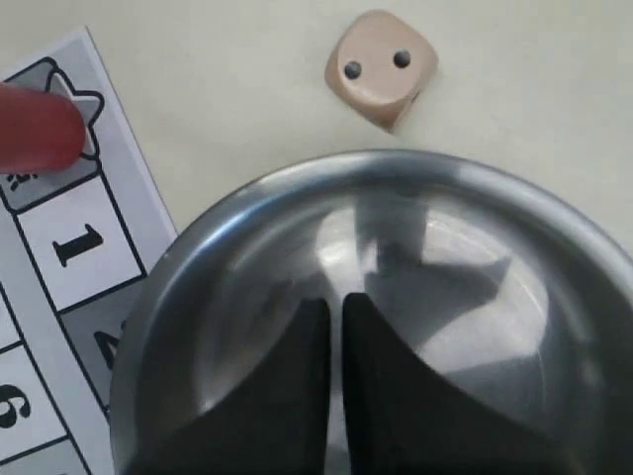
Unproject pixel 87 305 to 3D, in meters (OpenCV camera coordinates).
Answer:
(-0.098, 0.038, 0.212)

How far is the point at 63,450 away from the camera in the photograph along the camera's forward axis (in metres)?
0.221

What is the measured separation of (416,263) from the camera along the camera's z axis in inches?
7.26

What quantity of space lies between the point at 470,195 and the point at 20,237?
189mm

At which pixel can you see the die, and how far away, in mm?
[383, 67], 155 mm

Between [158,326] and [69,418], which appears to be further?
[69,418]

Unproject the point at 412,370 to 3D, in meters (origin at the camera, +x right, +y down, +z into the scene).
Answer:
(0.016, 0.025, 0.080)

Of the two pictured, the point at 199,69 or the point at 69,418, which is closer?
the point at 199,69

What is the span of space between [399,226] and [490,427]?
125 mm

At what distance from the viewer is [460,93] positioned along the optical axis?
18.0cm

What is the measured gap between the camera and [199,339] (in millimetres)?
187

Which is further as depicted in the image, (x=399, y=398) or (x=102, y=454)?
(x=102, y=454)

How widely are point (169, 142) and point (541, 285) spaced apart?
0.152 metres

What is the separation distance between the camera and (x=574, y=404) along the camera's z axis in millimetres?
174

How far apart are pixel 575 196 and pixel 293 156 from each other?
0.344 feet

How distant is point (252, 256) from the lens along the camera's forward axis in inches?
7.36

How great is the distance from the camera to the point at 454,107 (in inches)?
7.12

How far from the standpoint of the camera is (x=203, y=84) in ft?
0.641
